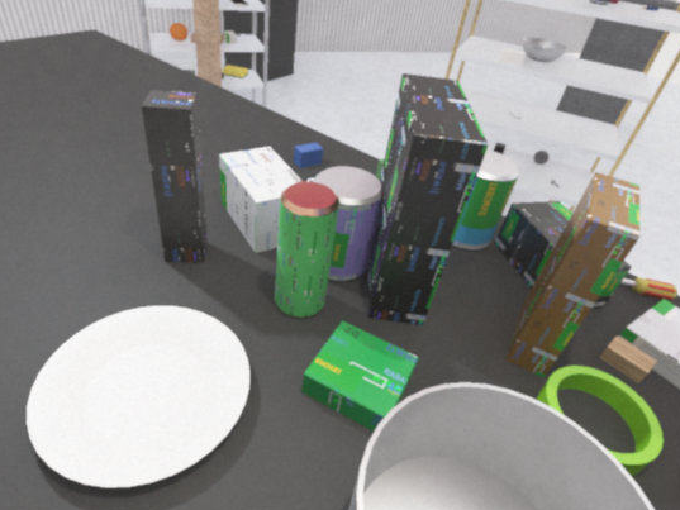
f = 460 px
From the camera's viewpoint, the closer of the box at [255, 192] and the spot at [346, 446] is the spot at [346, 446].
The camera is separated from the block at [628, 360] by 0.460 m.
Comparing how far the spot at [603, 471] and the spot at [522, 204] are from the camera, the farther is the spot at [522, 204].
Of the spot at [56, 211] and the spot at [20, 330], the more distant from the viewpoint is the spot at [56, 211].
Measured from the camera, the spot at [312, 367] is 0.389 m away.
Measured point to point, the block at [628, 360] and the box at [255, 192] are 0.418 m apart.
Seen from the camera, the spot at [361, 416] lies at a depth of 0.377 m.
